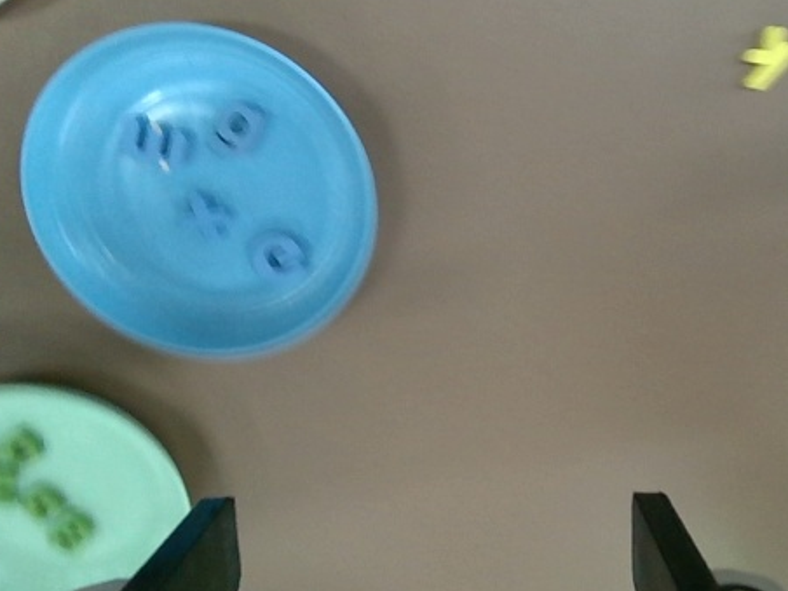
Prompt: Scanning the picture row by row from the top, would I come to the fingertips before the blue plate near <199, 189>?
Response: no

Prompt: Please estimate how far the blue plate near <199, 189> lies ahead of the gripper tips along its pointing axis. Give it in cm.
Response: 25.5

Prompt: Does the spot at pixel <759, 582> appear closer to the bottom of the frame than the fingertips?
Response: yes

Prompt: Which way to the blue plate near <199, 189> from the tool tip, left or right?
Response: left

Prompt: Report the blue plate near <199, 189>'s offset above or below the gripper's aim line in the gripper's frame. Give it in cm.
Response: 7.5 up

